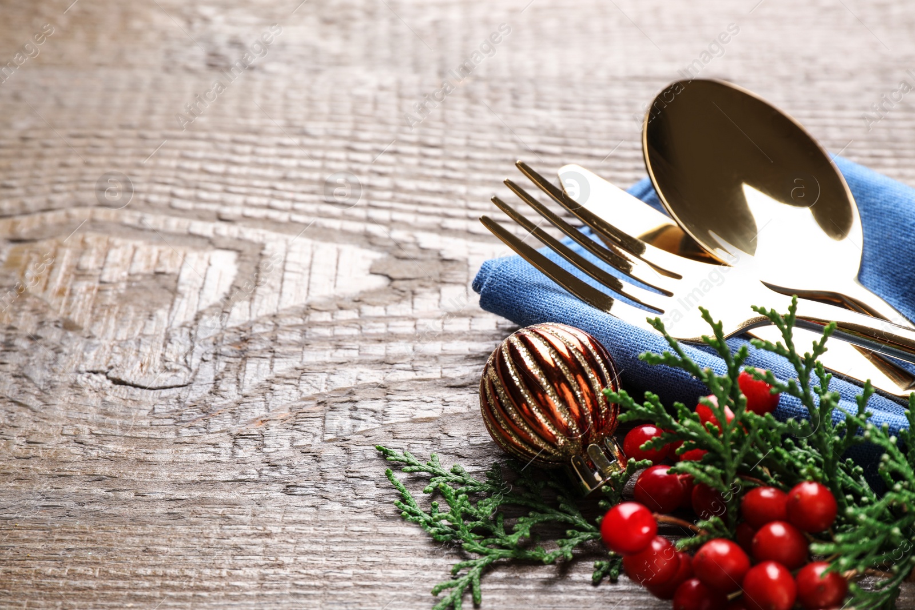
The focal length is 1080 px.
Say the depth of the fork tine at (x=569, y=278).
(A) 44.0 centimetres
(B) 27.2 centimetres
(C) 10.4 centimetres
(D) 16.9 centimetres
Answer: B
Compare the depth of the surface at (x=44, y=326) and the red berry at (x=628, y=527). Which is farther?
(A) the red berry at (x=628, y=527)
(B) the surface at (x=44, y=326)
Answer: B
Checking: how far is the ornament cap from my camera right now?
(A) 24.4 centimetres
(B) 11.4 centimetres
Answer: A
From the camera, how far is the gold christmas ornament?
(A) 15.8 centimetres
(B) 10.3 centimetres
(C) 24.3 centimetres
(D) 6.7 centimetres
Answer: C
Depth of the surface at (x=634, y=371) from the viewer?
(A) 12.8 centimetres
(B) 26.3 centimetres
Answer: B
